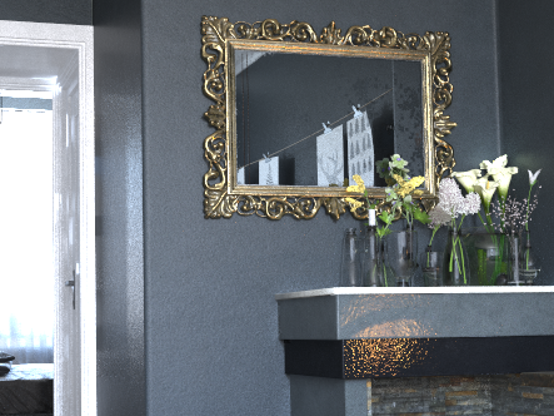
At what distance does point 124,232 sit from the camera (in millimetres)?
4449

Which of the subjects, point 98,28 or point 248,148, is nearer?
point 248,148

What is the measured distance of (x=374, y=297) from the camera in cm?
370

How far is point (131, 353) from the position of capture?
428cm

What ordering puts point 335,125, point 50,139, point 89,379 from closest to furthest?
point 335,125
point 89,379
point 50,139

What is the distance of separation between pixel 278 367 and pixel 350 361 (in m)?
0.59

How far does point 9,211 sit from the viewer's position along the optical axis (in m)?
9.48

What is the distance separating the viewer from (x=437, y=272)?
4.20 meters

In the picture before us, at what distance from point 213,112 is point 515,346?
4.58 feet

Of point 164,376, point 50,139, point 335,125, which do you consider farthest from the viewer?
point 50,139

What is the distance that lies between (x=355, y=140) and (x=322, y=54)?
0.36 meters

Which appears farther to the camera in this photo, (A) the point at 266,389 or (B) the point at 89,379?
(B) the point at 89,379

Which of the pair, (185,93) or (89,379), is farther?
(89,379)

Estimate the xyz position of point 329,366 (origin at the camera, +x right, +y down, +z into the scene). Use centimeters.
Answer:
(18, 54, 376)

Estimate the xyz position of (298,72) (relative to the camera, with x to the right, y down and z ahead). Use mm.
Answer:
(82, -525, 4330)

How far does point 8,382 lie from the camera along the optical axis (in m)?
6.75

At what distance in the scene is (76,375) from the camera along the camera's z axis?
578cm

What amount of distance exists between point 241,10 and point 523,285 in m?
1.49

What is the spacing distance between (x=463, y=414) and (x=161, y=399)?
1.21m

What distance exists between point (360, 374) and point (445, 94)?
53.5 inches

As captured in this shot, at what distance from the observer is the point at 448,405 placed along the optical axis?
4.36 meters

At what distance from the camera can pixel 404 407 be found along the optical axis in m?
4.30

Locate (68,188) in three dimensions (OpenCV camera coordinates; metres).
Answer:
(-1.14, -0.10, 6.01)
